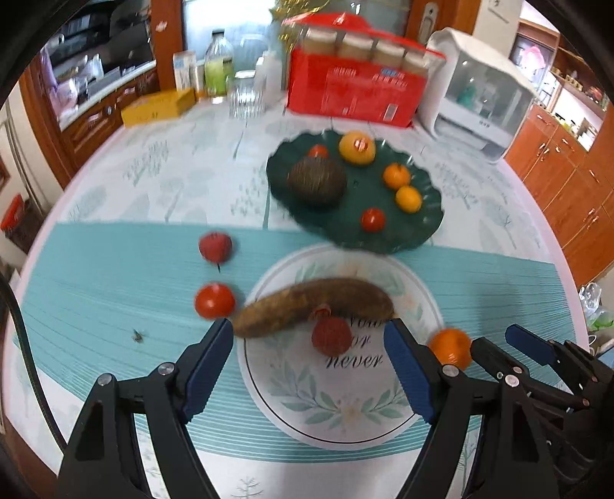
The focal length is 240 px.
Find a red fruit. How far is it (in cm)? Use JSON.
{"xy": [331, 334], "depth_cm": 17.9}
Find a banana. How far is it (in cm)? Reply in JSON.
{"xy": [312, 305], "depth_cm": 18.6}
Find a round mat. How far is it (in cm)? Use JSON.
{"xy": [345, 407], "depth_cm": 17.0}
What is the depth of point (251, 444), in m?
0.14
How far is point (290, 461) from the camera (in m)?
0.14
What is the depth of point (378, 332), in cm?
20.8
